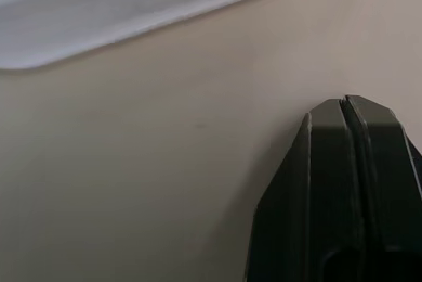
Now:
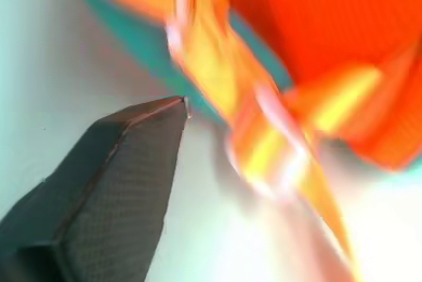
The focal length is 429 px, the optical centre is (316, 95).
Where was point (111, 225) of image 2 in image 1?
on the gripper
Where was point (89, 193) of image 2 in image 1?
on the gripper
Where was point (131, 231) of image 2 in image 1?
on the gripper
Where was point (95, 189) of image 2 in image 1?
on the gripper
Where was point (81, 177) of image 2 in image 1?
on the gripper
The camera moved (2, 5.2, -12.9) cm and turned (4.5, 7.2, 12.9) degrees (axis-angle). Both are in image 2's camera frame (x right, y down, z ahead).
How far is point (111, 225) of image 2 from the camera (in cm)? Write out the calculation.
Match in image 1: it moves with the camera, so can't triangulate
Depth ≈ 6.6 cm
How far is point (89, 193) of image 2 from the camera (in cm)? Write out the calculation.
Match in image 1: it moves with the camera, so can't triangulate
Depth ≈ 6.0 cm
